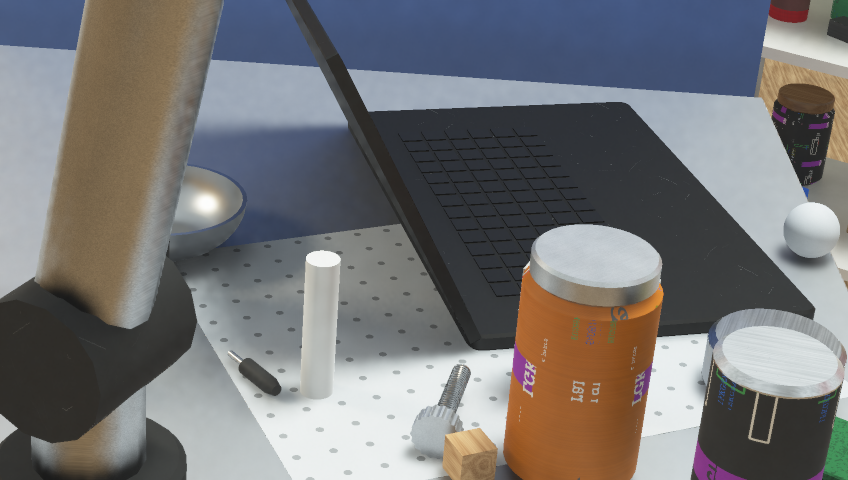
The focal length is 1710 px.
Estimate the distance from the camera to the plug located at [257, 374]. In meters, please. A rough figure will do. Answer in a sentence. The distance from the camera to the plug located at [257, 374] is 1.02 metres.
Quick one: depth of pixel [122, 97]? In meters, please. A rough figure will do. Answer in a sentence. The estimated depth of pixel [122, 97] from the camera is 0.75 metres.
Which one's nearer, the laptop located at [540, 187] or pixel [315, 389]? Answer in a sentence. Of the laptop located at [540, 187] and pixel [315, 389], the camera is closer to pixel [315, 389].
Camera distance of the cube located at [469, 455]? In meters, please. A rough figure will do. Answer in a sentence. From the lens, the cube located at [469, 455] is about 0.94 metres away.
